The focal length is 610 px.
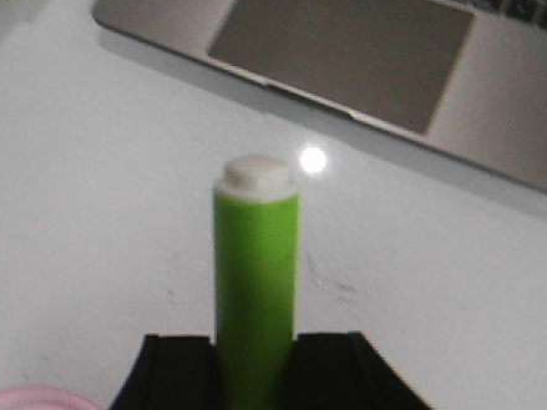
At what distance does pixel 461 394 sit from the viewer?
0.30 meters

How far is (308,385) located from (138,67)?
0.32 meters

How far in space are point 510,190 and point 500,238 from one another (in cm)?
2.9

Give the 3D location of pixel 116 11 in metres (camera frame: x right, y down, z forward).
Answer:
(-0.100, -0.122, 0.389)

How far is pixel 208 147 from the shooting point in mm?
357

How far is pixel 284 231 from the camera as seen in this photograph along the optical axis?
99 mm

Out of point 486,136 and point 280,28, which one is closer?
point 486,136

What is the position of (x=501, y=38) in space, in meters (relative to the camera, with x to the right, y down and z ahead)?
(0.130, -0.095, 0.362)

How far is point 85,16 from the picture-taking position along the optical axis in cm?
40.1

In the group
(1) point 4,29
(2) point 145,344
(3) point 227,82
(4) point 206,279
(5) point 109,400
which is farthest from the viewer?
(1) point 4,29

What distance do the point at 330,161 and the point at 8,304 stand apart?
194 millimetres

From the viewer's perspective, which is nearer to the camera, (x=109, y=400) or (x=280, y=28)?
(x=109, y=400)

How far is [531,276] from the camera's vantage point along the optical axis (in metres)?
0.32

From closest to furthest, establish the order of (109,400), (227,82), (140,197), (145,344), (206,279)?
(145,344), (109,400), (206,279), (140,197), (227,82)

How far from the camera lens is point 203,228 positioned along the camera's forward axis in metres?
0.34

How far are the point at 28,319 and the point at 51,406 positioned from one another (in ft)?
0.38

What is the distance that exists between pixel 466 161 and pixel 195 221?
15.1cm

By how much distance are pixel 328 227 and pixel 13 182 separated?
0.19m

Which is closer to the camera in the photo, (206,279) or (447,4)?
(206,279)

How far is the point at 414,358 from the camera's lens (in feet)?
1.00

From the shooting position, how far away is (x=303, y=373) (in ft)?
0.34

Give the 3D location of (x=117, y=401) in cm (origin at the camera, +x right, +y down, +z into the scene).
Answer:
(-2.4, 3.0, 9.2)

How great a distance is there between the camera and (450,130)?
1.121ft
